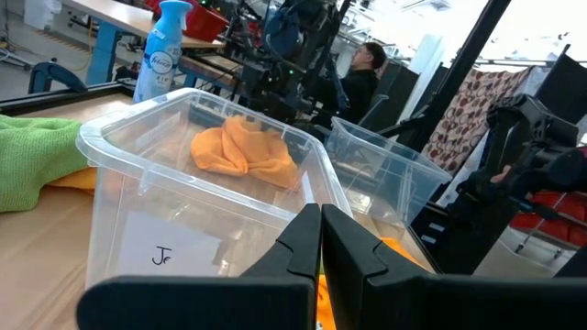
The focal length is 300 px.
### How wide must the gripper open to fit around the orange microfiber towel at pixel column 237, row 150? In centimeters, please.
roughly 7.5 centimeters

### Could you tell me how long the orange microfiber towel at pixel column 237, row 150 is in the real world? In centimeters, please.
roughly 12.8 centimeters

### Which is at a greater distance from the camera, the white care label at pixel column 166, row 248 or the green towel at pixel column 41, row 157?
the green towel

